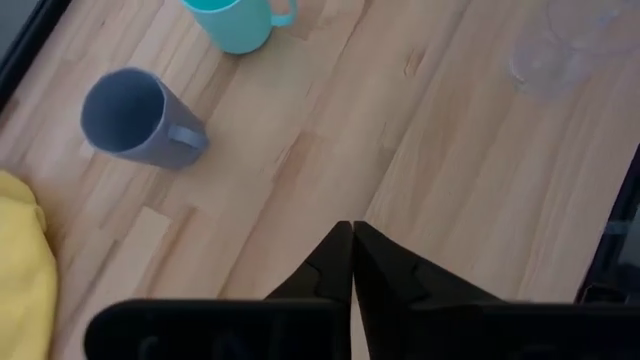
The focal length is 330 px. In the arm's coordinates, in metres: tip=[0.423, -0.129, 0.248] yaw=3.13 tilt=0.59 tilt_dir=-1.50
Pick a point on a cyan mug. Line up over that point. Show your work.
Cyan mug: at (235, 20)
Going straight down, the gripper lands at: (345, 255)
Offset right in the image: about -0.112 m
Offset up in the image: about 0.238 m
Image right, in the arm's axes = (cos(yaw), sin(yaw)) = (cos(3.13), sin(3.13)) = (-1.000, 0.012)
Image up, in the arm's axes = (-sin(yaw), cos(yaw)) = (-0.012, -1.000)
Move = offset right * image right + offset up * image up = -0.112 * (-1.000, 0.012) + 0.238 * (-0.012, -1.000) = (0.109, -0.239) m
New position = tip + move = (0.423, -0.129) + (0.109, -0.239) = (0.532, -0.368) m
Length of the move = sqrt(0.109^2 + (-0.239)^2) = 0.263 m
Lined up before moving (within 0.02 m)? 0.263 >= 0.02, so no
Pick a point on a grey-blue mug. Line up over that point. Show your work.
Grey-blue mug: at (135, 118)
Going straight down, the gripper lands at: (345, 255)
Offset right in the image: about -0.234 m
Offset up in the image: about 0.149 m
Image right, in the arm's axes = (cos(yaw), sin(yaw)) = (cos(3.13), sin(3.13)) = (-1.000, 0.012)
Image up, in the arm's axes = (-sin(yaw), cos(yaw)) = (-0.012, -1.000)
Move = offset right * image right + offset up * image up = -0.234 * (-1.000, 0.012) + 0.149 * (-0.012, -1.000) = (0.232, -0.152) m
New position = tip + move = (0.423, -0.129) + (0.232, -0.152) = (0.655, -0.281) m
Length of the move = sqrt(0.232^2 + (-0.152)^2) = 0.277 m
Lined up before moving (within 0.02 m)? 0.277 >= 0.02, so no
